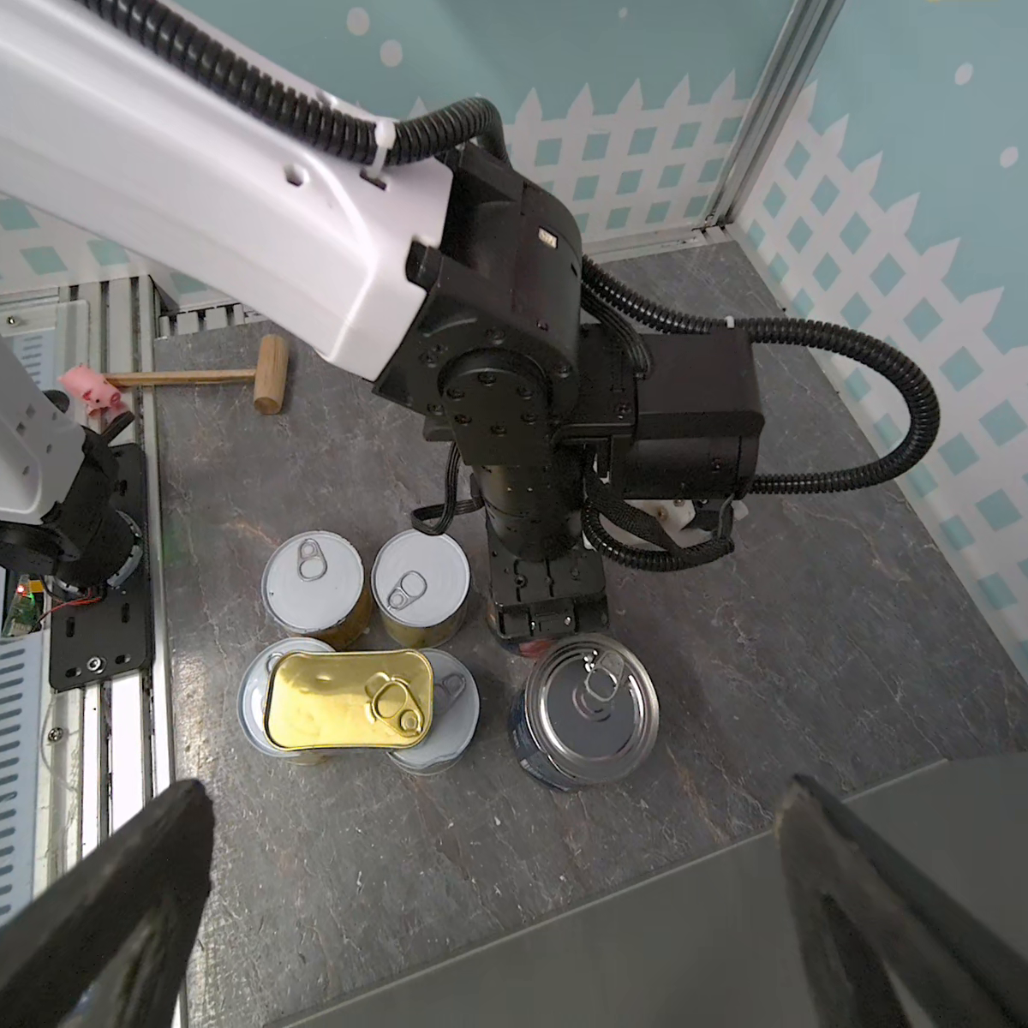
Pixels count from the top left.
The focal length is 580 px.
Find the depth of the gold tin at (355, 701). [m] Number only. 0.352
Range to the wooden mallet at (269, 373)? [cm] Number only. 56.0
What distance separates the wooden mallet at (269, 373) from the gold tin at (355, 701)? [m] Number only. 0.336
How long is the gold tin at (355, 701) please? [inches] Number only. 3.9
